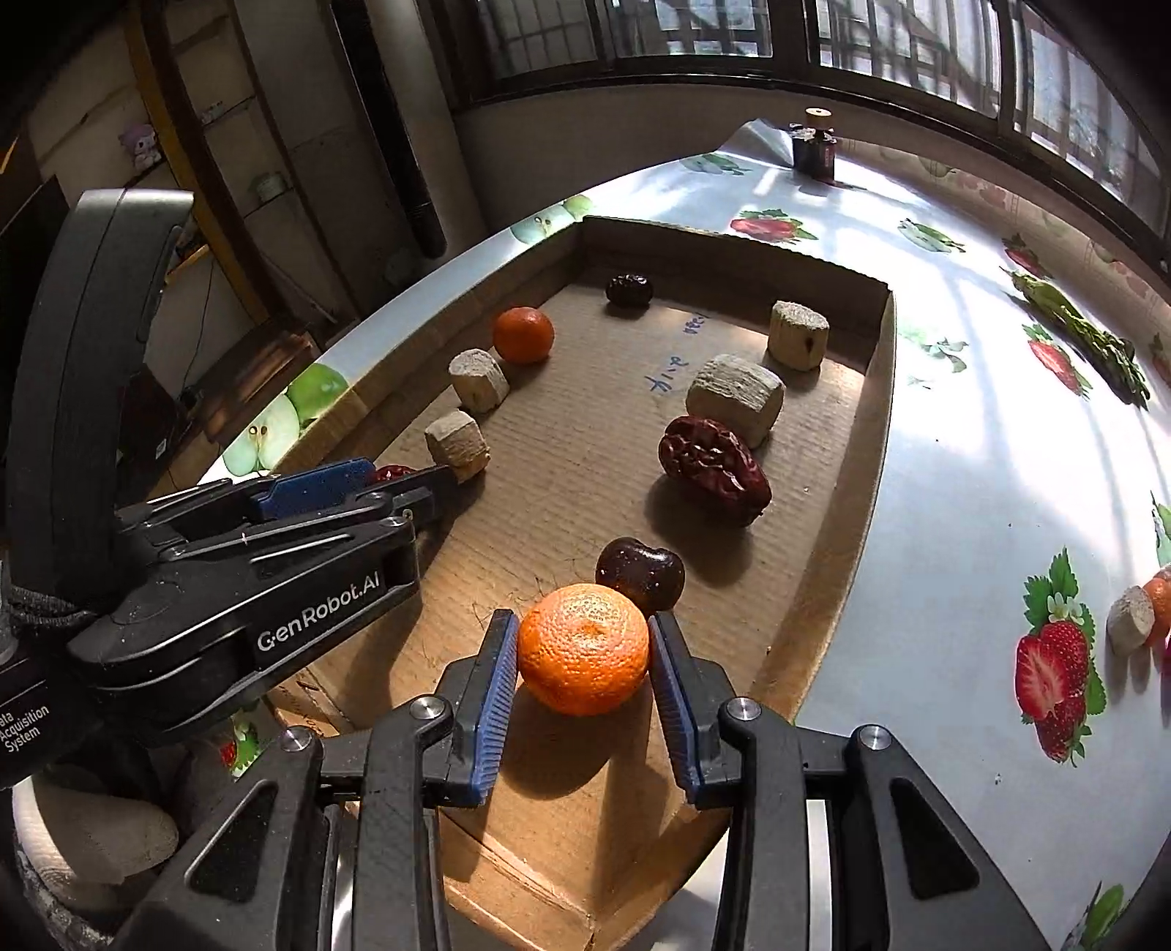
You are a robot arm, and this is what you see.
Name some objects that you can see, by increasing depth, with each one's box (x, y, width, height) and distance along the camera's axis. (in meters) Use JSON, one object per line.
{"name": "cardboard box tray", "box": [272, 218, 622, 733], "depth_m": 0.107}
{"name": "dried red date", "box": [659, 416, 113, 109], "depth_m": 0.144}
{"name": "beige chalky cube", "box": [686, 354, 99, 94], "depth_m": 0.150}
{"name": "beige chalky cube", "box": [768, 301, 61, 70], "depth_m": 0.181}
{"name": "beige chalky cube", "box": [449, 349, 60, 64], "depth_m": 0.195}
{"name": "dried red date", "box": [605, 273, 49, 35], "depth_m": 0.232}

